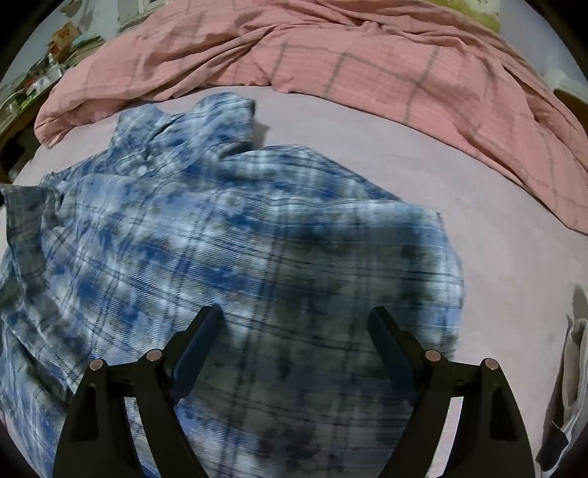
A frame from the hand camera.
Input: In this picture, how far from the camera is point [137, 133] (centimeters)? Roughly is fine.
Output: About 19 centimeters from the camera.
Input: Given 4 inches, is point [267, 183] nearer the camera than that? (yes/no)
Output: No
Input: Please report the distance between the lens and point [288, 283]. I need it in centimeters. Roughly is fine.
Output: I'd say 13 centimeters.
